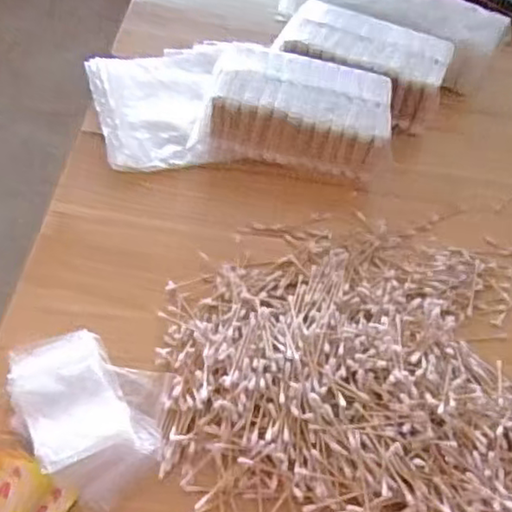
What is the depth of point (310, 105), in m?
0.655
